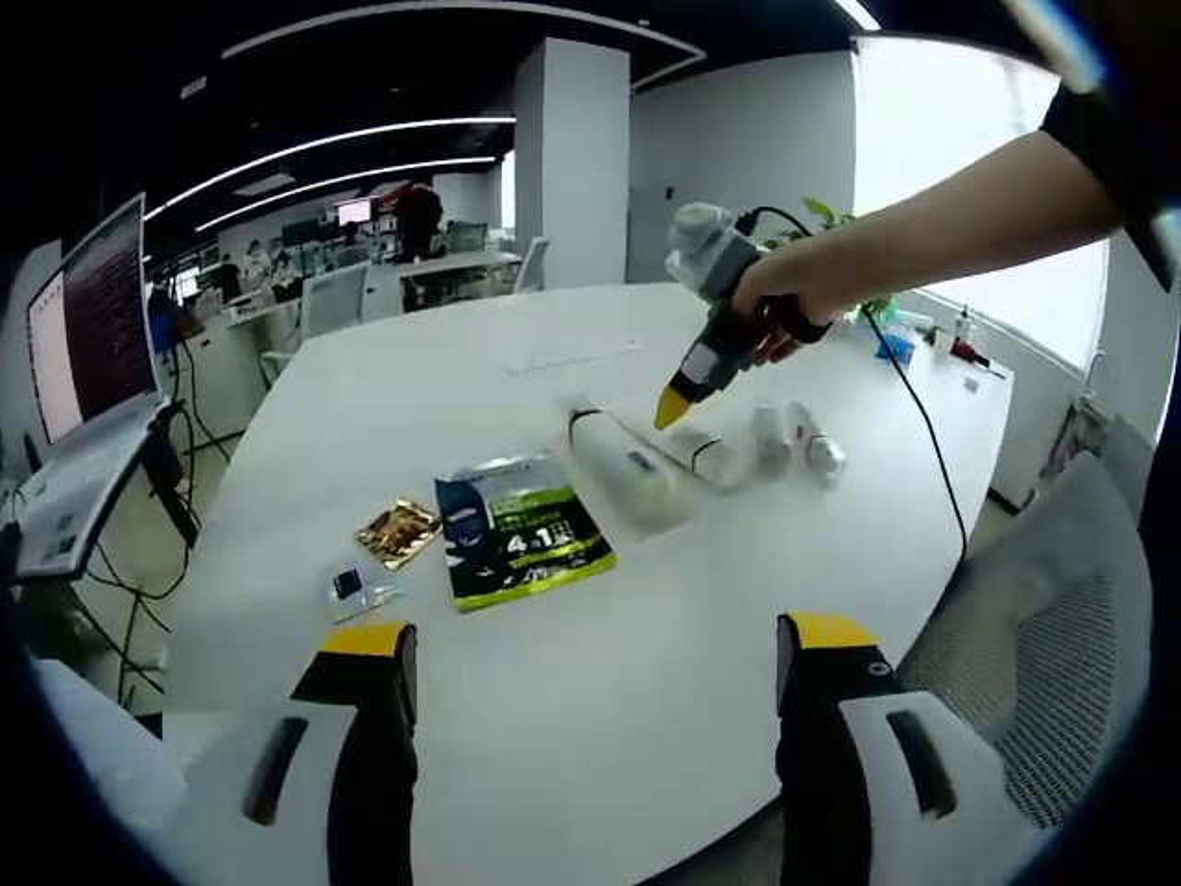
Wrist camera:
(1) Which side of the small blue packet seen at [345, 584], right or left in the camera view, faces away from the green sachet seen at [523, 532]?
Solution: Left
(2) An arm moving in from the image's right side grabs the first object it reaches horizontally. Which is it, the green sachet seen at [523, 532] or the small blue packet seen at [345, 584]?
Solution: The green sachet
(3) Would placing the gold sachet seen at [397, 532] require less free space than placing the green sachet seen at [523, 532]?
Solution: Yes
